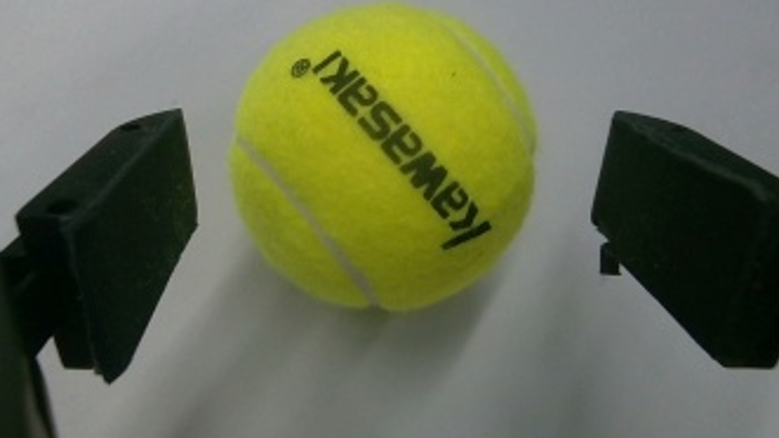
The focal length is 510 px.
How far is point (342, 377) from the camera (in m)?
0.125
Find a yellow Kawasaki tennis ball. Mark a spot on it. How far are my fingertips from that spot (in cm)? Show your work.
Where the fingertips would meet: pixel (384, 161), depth ≈ 10.8 cm
Yellow Kawasaki tennis ball: pixel (384, 144), depth ≈ 8.5 cm
Forward = object depth - fingertip depth = 8.5 - 10.8 = -2.3 cm
Right of the fingertips ≈ -0.1 cm
Down from the fingertips ≈ -0.2 cm
Distance = √(forward² + right² + down²) = √((-2.3)² + (-0.1)² + (-0.2)²) = 2.3 cm
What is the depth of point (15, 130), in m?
0.146
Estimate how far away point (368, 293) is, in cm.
9.8
